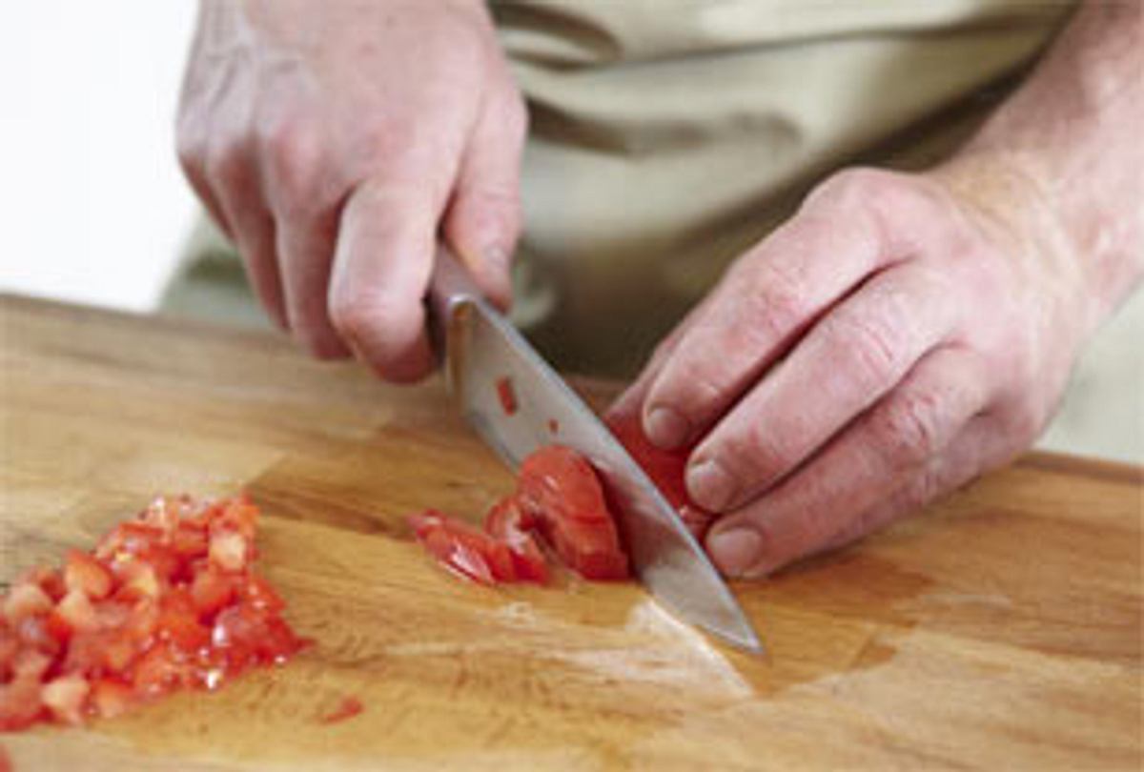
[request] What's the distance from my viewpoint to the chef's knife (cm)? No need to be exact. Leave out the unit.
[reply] 76
